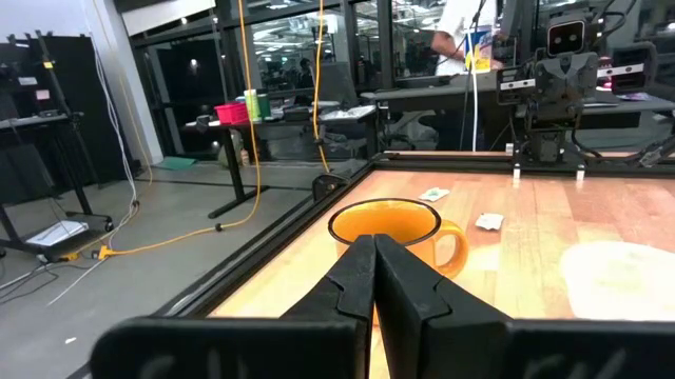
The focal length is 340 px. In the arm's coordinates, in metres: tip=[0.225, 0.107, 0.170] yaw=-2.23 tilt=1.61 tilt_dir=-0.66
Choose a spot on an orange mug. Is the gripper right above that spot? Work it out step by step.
Orange mug: pixel (404, 219)
Where the gripper would land: below the image
Offset right in the image ≈ 0.053 m
Offset up in the image ≈ 0.258 m
Image right, in the arm's axes = (cos(yaw), sin(yaw)) = (cos(-2.23), sin(-2.23)) = (-0.612, -0.790)
Image up, in the arm's axes = (-sin(yaw), cos(yaw)) = (0.790, -0.612)
Move = offset right · image right + offset up · image up = 0.053 · (-0.612, -0.790) + 0.258 · (0.790, -0.612) = (0.171, -0.200) m
Target = tip + move = (0.225, 0.107) + (0.171, -0.200) = (0.396, -0.093) m
Length of the move = √(0.171² + (-0.200)²) = 0.263 m
Lined up (within 0.02 m)? 0.263 ≥ 0.02, so no
